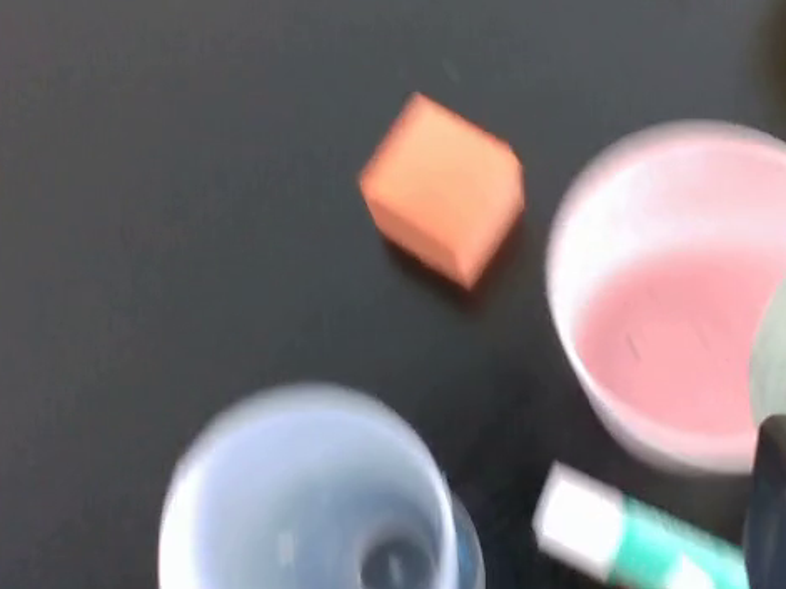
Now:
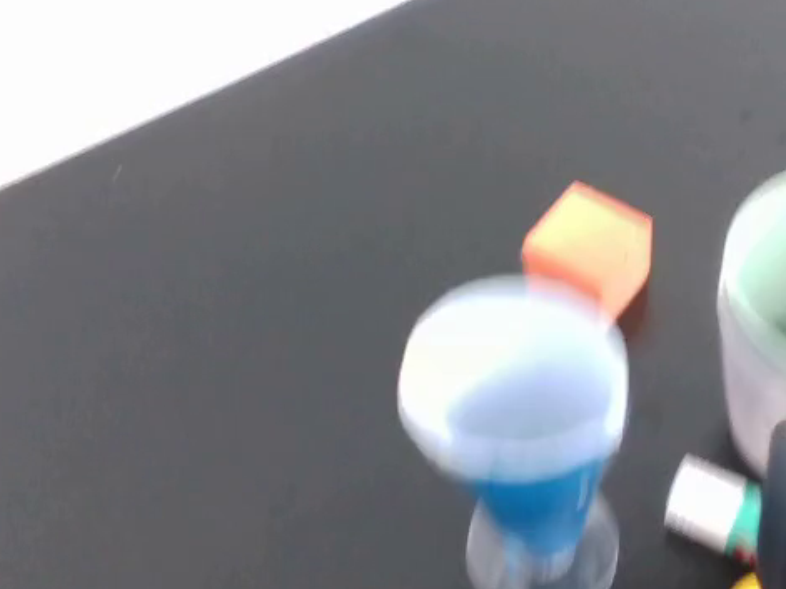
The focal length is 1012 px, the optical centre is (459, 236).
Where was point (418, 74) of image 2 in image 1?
out of view
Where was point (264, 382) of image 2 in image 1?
[64, 358]
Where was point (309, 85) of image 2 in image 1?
out of view
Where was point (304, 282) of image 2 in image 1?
[104, 219]
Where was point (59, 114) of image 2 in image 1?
out of view
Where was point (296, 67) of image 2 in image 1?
out of view
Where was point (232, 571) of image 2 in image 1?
out of view
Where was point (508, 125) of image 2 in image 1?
out of view
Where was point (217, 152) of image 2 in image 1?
out of view
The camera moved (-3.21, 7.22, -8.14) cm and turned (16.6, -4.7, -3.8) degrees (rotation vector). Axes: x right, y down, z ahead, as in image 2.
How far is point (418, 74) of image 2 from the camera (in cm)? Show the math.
Match in image 1: out of view, so can't triangulate
Depth by eye ≈ 52.8 cm
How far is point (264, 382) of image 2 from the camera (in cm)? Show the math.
Match in image 1: (64, 358)
Lens distortion: small
Without the rotation = (64, 358) rotated by (-16.6, 4.7, 3.8) degrees = (114, 641)
Parallax in y = 641 − 382 = 259 px
Pixels from centre = 641 − 236 = 405 px
Depth = (focal length × move down − pixels from centre × move ahead) ÷ parallax = (1012 × 7.22 − 405 × (-8.14)) ÷ 259 = (7306.64 − (-3296.7)) ÷ 259 = 10603.34 ÷ 259 = 40.9 cm
